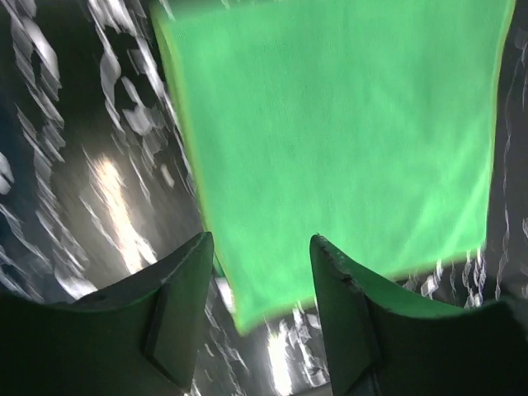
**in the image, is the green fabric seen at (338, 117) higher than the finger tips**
yes

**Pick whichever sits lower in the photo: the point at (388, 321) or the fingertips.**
the point at (388, 321)

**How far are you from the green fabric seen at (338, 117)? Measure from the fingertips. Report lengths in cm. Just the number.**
17.4

